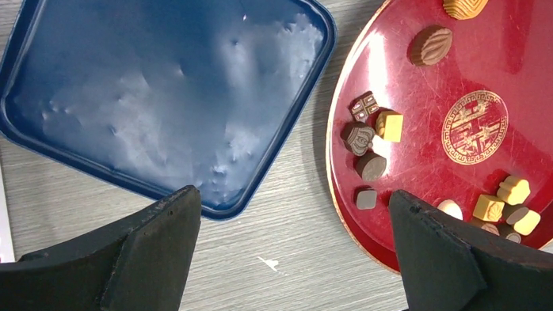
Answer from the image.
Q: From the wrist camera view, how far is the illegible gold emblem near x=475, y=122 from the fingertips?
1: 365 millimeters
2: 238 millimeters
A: 2
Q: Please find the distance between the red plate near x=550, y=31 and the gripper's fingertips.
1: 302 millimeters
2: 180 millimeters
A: 1
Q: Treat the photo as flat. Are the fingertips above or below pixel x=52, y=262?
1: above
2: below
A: 1
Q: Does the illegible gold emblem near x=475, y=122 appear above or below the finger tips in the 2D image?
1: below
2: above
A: 2
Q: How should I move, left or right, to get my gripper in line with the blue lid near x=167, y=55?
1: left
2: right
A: 1
